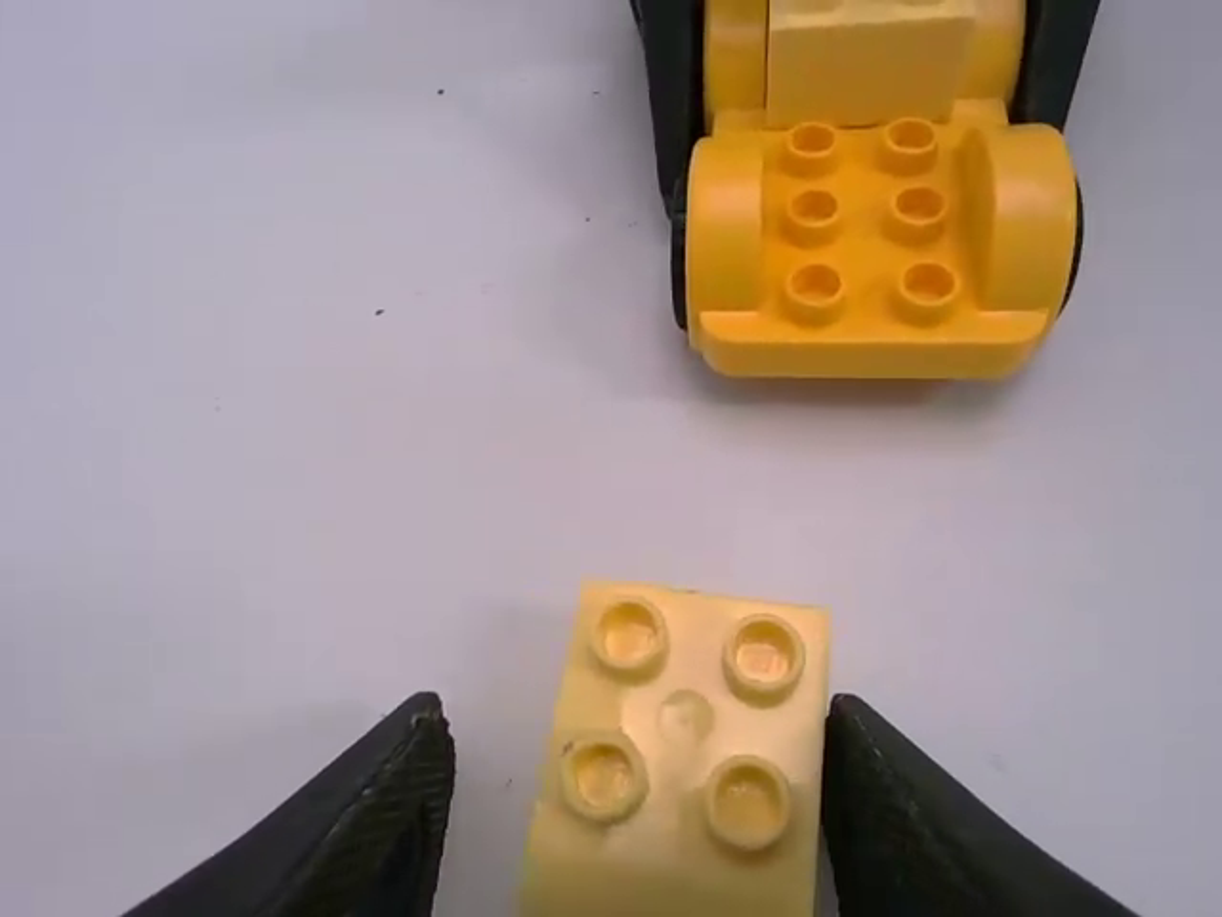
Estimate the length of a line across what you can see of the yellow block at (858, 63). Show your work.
Real size: about 3.2 cm
Edge pixels: (768, 63), (967, 63)
Size in pixels = 967 - 768 = 199 px
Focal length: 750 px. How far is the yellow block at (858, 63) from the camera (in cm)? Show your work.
Depth = focal length * real size / size in pixels = 750 * 3.2 / 199 = 12.1 cm
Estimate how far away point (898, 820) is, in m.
0.069
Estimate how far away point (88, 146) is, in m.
0.193
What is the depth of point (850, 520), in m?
0.119
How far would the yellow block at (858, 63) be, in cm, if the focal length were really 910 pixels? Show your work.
Depth = focal length * real size / size in pixels = 910 * 3.2 / 199 = 14.6 cm
